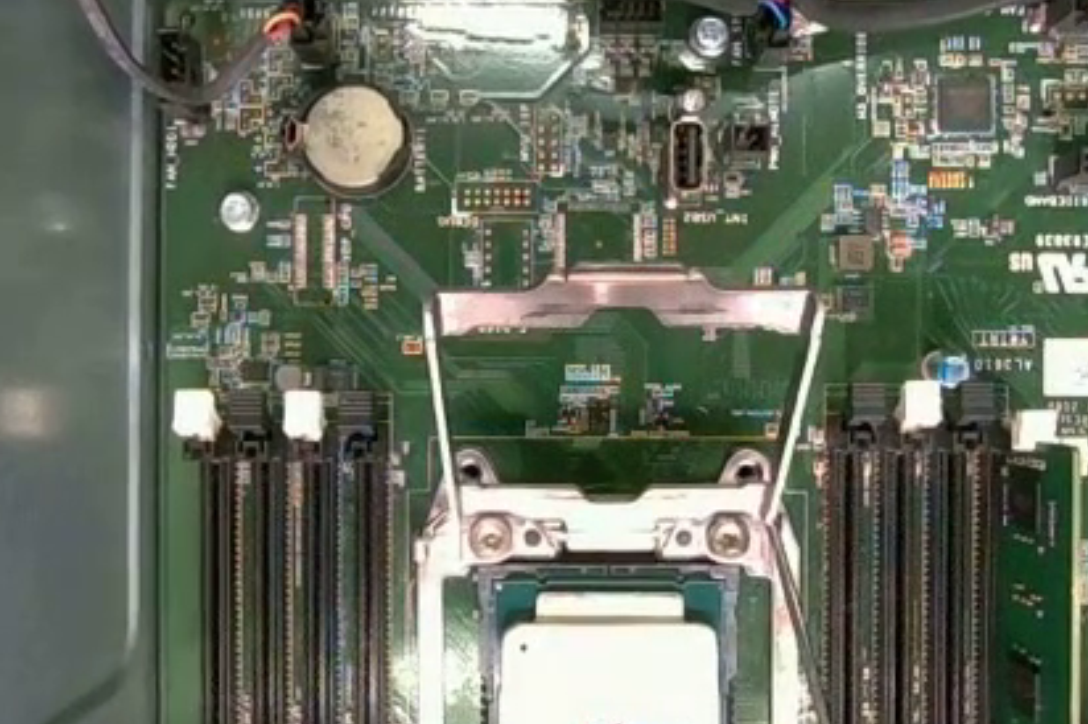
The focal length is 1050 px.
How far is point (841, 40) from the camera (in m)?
0.211
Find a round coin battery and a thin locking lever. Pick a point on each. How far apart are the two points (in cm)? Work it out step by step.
Round coin battery: at (352, 136), depth ≈ 20.5 cm
Thin locking lever: at (819, 714), depth ≈ 20.7 cm
Offset across the image ≈ 14.7 cm
Depth offset = 20.7 - 20.5 = 0.2 cm
Straight-line distance = sqrt(offset across the image^2 + depth offset^2) = sqrt(14.7^2 + 0.2^2) = 14.7 cm
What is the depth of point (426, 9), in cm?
21.1
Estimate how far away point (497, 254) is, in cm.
21.0
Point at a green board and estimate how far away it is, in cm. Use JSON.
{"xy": [965, 252], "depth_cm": 21.0}
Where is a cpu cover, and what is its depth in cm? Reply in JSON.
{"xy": [621, 294], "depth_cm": 20.9}
